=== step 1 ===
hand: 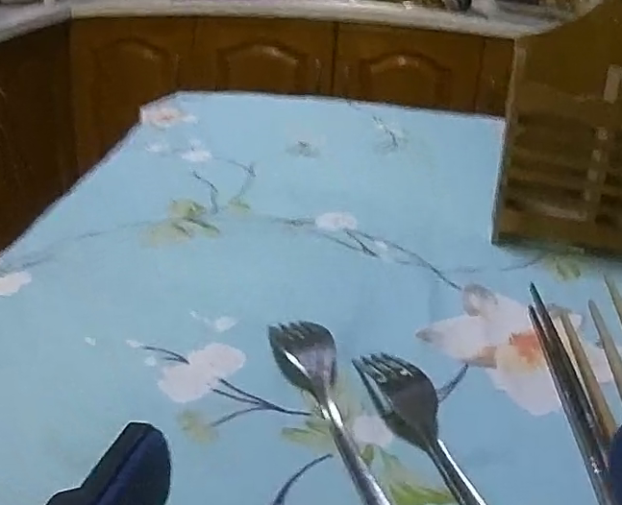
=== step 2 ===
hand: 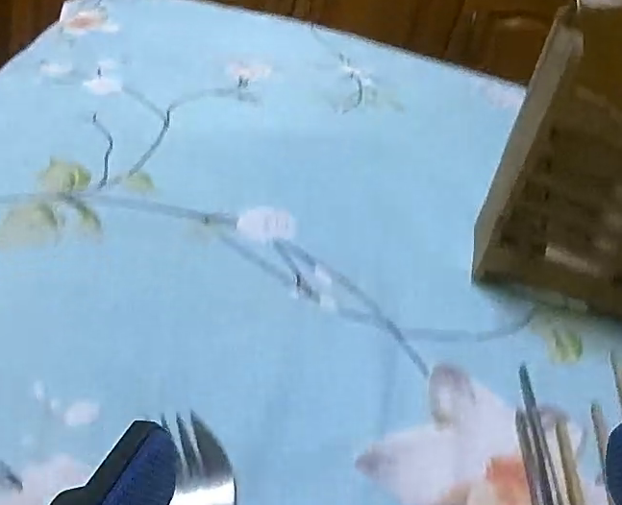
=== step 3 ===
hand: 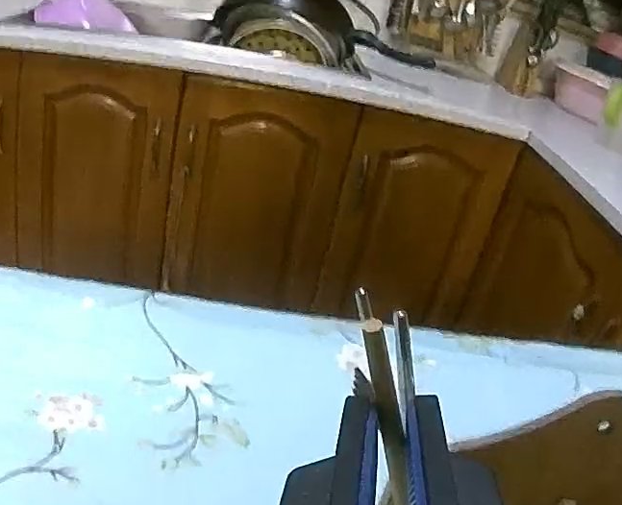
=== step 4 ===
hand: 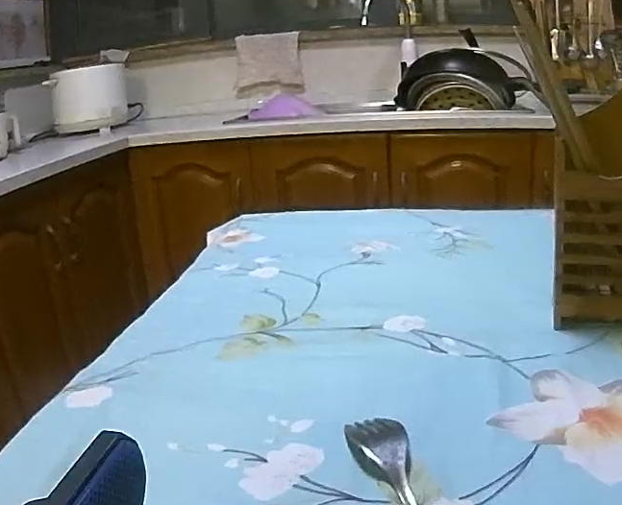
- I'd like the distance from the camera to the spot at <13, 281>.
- The spot at <13, 281> sits about 49.4 inches away.
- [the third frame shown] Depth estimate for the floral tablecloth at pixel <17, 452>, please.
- I'd estimate 13.0 inches.
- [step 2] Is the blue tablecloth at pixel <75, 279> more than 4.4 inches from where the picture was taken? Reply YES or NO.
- YES.
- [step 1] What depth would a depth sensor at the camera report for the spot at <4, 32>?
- Roughly 48.4 inches from the viewpoint.
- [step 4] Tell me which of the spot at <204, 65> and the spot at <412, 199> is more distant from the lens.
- The spot at <204, 65> is deeper.
